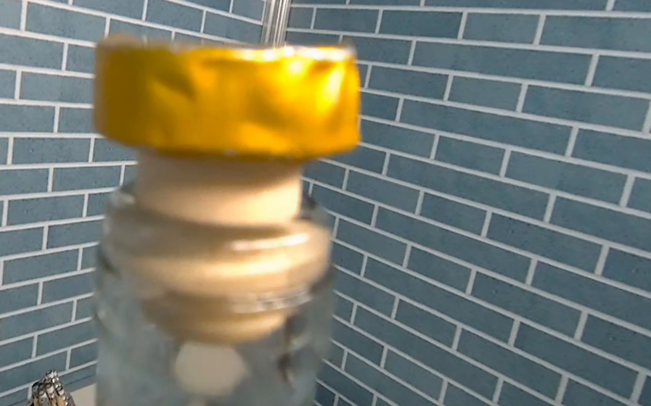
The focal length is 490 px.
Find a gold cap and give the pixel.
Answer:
(226,102)

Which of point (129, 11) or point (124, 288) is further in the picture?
point (129, 11)

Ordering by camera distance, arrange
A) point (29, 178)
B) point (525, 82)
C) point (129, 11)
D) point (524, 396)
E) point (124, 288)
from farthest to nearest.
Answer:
point (524, 396) > point (525, 82) > point (129, 11) > point (29, 178) > point (124, 288)

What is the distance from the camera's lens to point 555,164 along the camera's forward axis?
719mm

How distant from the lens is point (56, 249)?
65.8 centimetres

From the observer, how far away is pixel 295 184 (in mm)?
69

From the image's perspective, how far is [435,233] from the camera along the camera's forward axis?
80.5cm

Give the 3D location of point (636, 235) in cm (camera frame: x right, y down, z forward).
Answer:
(33.5, 2.7, 69.2)

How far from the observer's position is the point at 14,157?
0.56 metres

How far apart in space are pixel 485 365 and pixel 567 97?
353 millimetres

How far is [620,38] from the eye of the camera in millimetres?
670

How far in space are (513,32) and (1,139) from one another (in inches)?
26.85

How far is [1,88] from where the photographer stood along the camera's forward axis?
0.51 metres

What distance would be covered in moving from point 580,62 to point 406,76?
0.21 meters

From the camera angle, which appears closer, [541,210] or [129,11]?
[129,11]

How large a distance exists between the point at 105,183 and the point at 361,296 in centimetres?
45.6

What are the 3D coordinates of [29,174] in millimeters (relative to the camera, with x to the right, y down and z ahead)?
(-399, -31, 583)

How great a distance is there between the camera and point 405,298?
84.1 cm
